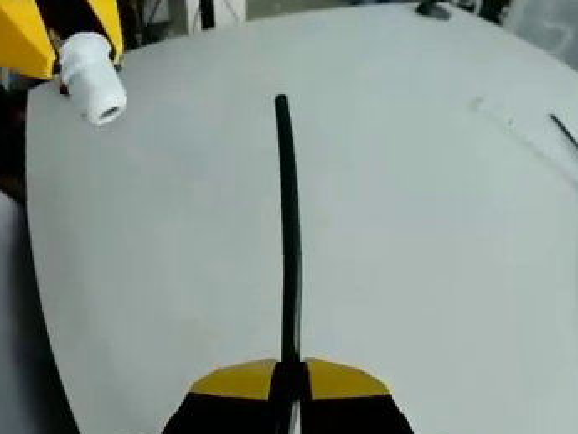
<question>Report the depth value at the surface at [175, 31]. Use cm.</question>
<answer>198.1 cm</answer>
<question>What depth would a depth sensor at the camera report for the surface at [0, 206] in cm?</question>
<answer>28.7 cm</answer>
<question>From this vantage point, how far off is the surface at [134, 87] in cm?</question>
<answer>45.6 cm</answer>
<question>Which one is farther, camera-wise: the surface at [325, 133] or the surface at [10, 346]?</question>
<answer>The surface at [325, 133]</answer>
